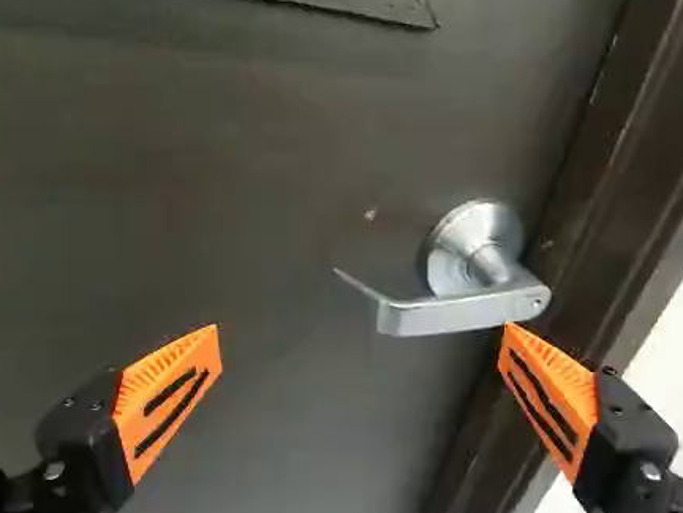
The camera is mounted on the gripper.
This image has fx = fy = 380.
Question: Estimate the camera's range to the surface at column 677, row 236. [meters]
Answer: 0.229

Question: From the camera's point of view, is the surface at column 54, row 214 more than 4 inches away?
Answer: Yes

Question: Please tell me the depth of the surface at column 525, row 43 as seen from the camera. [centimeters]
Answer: 23.1

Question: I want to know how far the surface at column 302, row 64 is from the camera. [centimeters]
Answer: 20.2

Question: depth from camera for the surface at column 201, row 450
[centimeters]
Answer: 32.5

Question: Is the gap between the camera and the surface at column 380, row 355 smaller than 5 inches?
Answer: No

